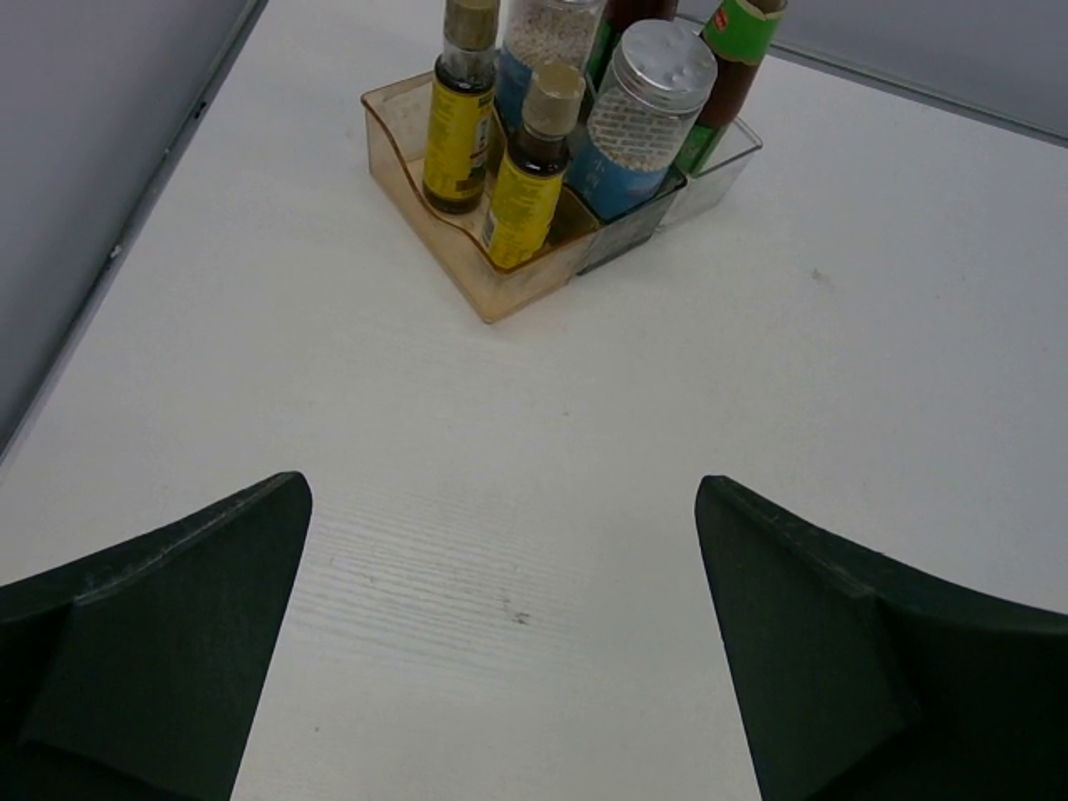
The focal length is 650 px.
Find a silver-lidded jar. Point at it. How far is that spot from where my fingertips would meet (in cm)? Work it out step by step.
Where the fingertips would meet: at (502, 485), depth ≈ 14.9 cm
Silver-lidded jar: at (654, 92), depth ≈ 34.1 cm
Forward = object depth − fingertip depth = 34.1 − 14.9 = 19.2 cm
Right of the fingertips ≈ 7.3 cm
Down from the fingertips ≈ -18.4 cm
Total distance = √(forward² + right² + down²) = √(19.2² + 7.3² + (-18.4)²) = 27.6 cm
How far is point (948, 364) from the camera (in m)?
0.493
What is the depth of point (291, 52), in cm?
50.0
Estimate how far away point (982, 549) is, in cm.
43.1
